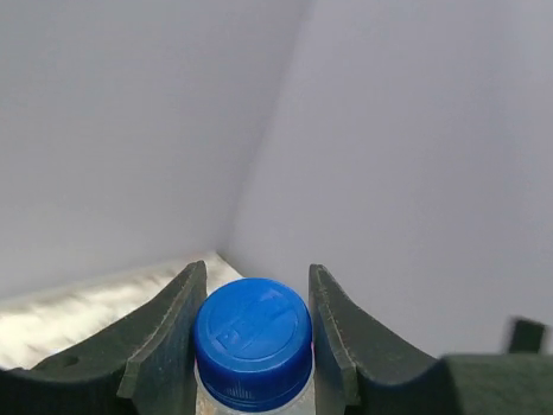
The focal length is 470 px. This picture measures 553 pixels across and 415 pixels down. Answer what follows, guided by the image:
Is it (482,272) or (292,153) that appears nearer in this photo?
(482,272)

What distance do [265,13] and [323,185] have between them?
13.02 inches

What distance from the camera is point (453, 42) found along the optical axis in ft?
2.375

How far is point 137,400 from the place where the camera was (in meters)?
0.071

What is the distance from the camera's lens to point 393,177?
0.816 m

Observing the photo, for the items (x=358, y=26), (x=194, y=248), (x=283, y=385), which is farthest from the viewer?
(x=194, y=248)

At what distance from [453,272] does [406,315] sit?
12.5 cm

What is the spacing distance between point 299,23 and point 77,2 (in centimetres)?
43.3

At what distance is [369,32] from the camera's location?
2.668ft

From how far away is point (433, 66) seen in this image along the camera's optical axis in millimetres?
749

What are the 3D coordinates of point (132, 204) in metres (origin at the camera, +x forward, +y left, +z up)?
(0.832, 0.258, 0.005)

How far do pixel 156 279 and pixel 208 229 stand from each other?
17.1 cm

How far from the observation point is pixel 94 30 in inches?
24.40

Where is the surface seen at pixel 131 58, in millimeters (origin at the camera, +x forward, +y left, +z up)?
(680, 212, 217)

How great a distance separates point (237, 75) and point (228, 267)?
0.424 m

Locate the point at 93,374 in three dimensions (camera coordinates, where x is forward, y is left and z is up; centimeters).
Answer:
(6.4, 2.6, -2.3)

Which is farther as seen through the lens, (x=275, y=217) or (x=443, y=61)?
(x=275, y=217)

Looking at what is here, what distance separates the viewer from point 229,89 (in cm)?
85.2

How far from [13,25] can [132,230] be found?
40.9cm

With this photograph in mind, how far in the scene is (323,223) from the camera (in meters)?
0.924

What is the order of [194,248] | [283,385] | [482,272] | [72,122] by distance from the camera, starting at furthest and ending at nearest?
[194,248] > [482,272] > [72,122] > [283,385]

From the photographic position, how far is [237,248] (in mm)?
1085

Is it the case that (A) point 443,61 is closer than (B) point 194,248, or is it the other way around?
(A) point 443,61
